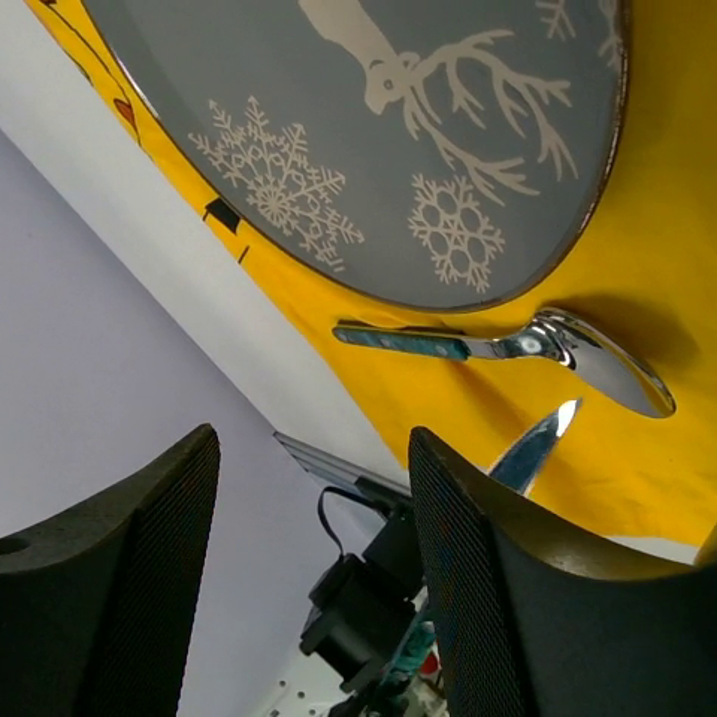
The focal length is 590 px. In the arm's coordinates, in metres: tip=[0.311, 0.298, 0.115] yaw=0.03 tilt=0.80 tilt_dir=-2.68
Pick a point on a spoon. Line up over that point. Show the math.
Spoon: pixel (508, 345)
Spot straight below the gripper: (501, 233)
Offset right in the image ≈ 0.020 m
Offset up in the image ≈ -0.064 m
Image right, in the arm's axes = (cos(yaw), sin(yaw)) = (cos(0.03), sin(0.03)) = (1.000, 0.030)
Image up, in the arm's axes = (-sin(yaw), cos(yaw)) = (-0.030, 1.000)
Move = offset right × image right + offset up × image up = 0.020 × (1.000, 0.030) + (-0.064) × (-0.030, 1.000) = (0.022, -0.063) m
Goal = tip + move = (0.311, 0.298) + (0.022, -0.063) = (0.333, 0.235) m
Distance to move = √(0.022² + (-0.063)²) = 0.067 m
Lined up already (within 0.02 m)? 0.067 ≥ 0.02, so no
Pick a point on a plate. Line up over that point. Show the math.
Plate: pixel (214, 60)
Spot straight below the gripper: (501, 233)
Offset right in the image ≈ -0.127 m
Offset up in the image ≈ -0.014 m (as if seen from straight overhead; perspective puts the point's pixel above the landing spot)
Image right, in the arm's axes = (cos(yaw), sin(yaw)) = (cos(0.03), sin(0.03)) = (1.000, 0.030)
Image up, in the arm's axes = (-sin(yaw), cos(yaw)) = (-0.030, 1.000)
Move = offset right × image right + offset up × image up = -0.127 × (1.000, 0.030) + (-0.014) × (-0.030, 1.000) = (-0.127, -0.018) m
Goal = tip + move = (0.311, 0.298) + (-0.127, -0.018) = (0.184, 0.280) m
Distance to move = √((-0.127)² + (-0.018)²) = 0.128 m
Lined up already (within 0.02 m)? 0.128 ≥ 0.02, so no
